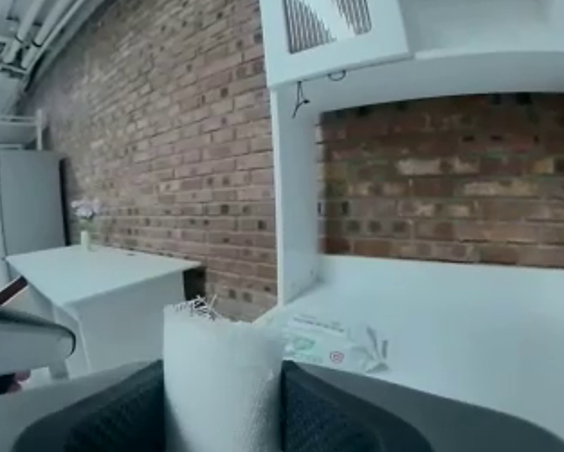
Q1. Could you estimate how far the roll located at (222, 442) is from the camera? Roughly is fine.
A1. 8 centimetres.

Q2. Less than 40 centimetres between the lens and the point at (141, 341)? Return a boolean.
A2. False

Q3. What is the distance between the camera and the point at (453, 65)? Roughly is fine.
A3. 46 centimetres.

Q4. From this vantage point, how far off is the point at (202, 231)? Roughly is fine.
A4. 112 centimetres.

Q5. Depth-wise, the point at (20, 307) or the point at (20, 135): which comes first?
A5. The point at (20, 307).

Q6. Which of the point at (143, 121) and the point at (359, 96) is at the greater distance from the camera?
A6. The point at (143, 121).

